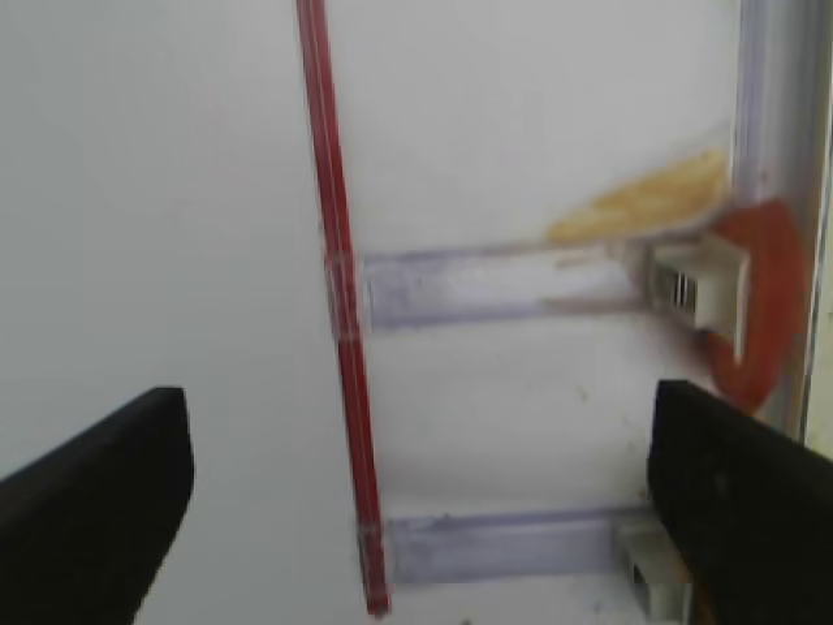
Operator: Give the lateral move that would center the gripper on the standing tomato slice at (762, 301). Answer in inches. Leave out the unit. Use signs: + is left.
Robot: -4.7
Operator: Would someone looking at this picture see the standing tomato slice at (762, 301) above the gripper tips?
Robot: yes
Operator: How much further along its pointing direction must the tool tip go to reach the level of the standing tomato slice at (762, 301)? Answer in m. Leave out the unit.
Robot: 0.102
